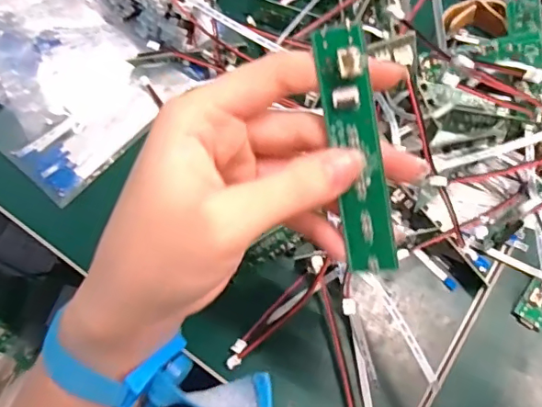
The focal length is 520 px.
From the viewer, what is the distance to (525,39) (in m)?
0.310

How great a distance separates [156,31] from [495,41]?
235 millimetres

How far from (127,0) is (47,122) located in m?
0.105

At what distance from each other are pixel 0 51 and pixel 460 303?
339 millimetres

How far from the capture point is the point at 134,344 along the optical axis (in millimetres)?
195

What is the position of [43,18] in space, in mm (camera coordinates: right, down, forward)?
(-158, -130, 363)

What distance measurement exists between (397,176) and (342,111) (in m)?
0.029

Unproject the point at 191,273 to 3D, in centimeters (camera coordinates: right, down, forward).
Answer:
(-2.4, 2.1, 16.3)

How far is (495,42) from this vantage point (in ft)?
1.036

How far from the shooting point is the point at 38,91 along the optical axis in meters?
0.354

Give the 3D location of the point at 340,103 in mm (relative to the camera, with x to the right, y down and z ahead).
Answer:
(24, -34, 169)

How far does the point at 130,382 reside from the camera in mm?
208

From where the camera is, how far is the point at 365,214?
17.7 centimetres

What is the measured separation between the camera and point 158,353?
220mm

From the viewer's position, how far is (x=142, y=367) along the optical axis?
0.214 meters

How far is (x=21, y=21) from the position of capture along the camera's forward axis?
1.185 ft
